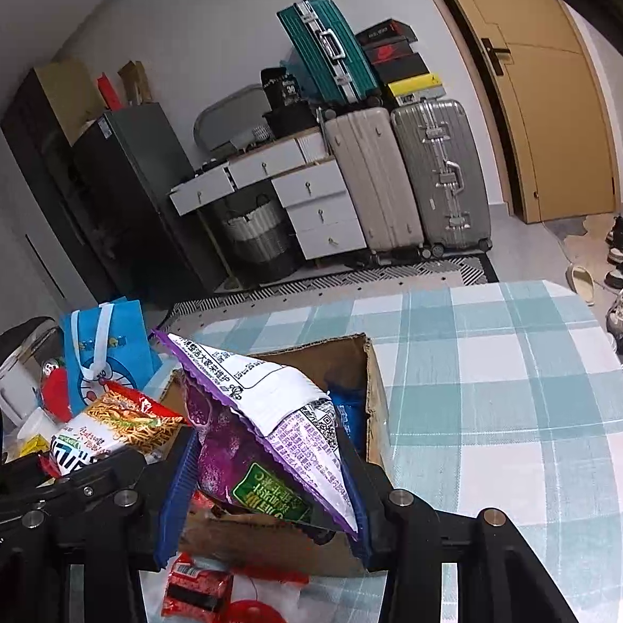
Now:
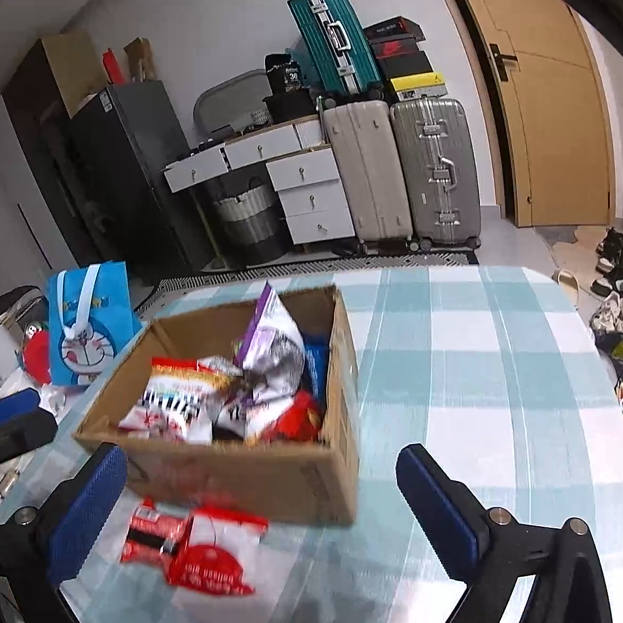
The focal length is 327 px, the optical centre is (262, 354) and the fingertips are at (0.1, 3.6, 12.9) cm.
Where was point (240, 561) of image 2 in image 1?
[283, 614]
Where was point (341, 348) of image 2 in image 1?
[380, 406]
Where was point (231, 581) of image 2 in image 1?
out of view
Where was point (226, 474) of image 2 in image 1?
[264, 536]
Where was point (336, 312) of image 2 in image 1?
[368, 365]
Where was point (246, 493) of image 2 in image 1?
[285, 551]
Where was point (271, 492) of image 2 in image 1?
[309, 549]
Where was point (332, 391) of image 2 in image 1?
[371, 456]
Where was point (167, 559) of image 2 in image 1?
[209, 615]
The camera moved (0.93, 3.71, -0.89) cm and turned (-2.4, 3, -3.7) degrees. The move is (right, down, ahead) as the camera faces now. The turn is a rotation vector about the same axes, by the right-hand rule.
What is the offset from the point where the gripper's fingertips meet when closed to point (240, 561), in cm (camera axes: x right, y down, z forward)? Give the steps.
Match in image 1: (283, 614)
Lens distortion: too large to triangulate
Depth ~ 20.6 cm
Right of the camera ~ -1.6 cm
Down from the camera ~ 15.2 cm
From the fingertips = (right, down, depth) - fingertips = (-1.6, 15.2, 20.6) - (0.1, 3.6, 12.9) = (-1.7, 11.6, 7.7) cm
Between the fingers? no
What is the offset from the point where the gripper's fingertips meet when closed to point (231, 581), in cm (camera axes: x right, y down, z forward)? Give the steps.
Match in image 1: out of view, so can't triangulate
Depth ~ 19.7 cm
Right of the camera ~ -2.3 cm
Down from the camera ~ 16.7 cm
From the fingertips = (right, down, depth) - fingertips = (-2.3, 16.7, 19.7) - (0.1, 3.6, 12.9) = (-2.4, 13.1, 6.8) cm
Between the fingers? no
